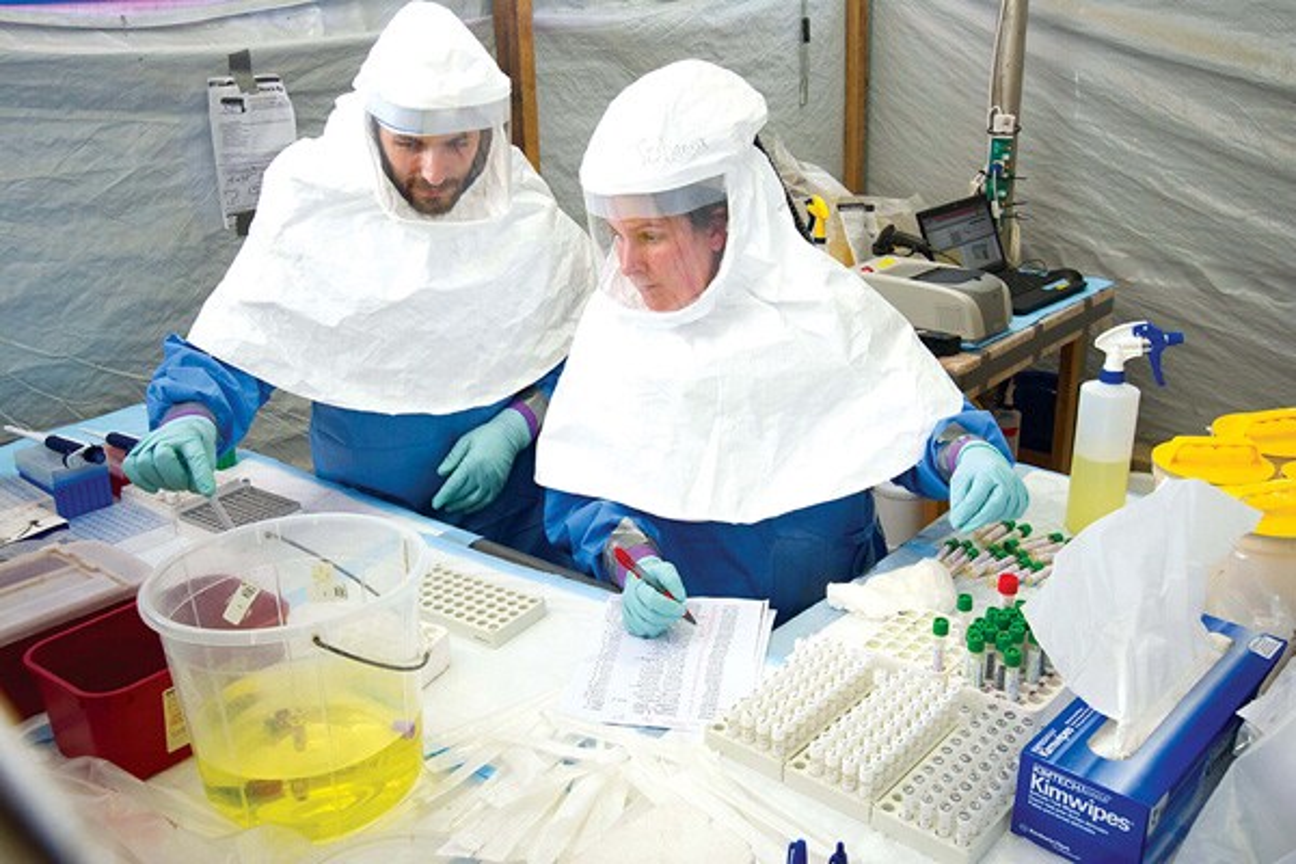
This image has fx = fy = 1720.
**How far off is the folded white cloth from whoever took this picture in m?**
~1.85 m

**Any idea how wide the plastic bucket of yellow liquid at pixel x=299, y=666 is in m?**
~0.29 m

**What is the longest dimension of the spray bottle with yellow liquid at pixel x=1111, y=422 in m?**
~0.25 m

